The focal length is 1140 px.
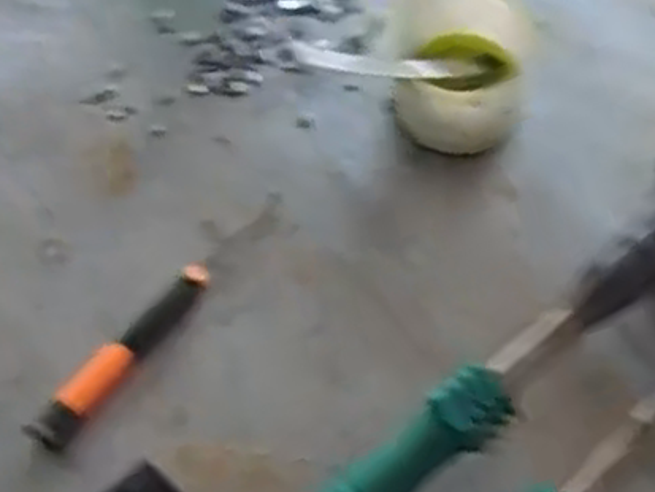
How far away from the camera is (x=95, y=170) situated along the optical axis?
541 millimetres

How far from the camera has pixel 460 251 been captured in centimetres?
51.1

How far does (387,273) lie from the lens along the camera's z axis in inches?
20.04

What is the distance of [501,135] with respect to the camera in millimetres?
528

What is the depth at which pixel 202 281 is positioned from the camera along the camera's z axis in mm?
505

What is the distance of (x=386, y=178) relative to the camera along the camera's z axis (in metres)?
0.532

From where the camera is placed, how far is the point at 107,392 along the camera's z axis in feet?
1.597

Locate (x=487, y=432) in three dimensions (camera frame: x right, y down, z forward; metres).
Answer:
(0.060, 0.069, 0.431)

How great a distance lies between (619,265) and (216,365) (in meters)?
0.173

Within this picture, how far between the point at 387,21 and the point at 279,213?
0.119 metres

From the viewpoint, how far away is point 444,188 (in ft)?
1.733

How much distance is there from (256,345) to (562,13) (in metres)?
0.235

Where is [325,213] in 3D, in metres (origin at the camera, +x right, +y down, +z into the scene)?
(0.000, -0.015, 0.524)

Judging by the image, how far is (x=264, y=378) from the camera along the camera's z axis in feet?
1.597

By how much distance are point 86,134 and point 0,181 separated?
4.5 cm

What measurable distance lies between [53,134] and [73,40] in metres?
0.057

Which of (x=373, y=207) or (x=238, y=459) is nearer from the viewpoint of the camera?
(x=238, y=459)

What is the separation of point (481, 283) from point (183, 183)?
0.147m

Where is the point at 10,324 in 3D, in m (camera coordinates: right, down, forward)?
(-0.137, 0.033, 0.507)

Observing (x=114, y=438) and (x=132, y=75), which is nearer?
(x=114, y=438)
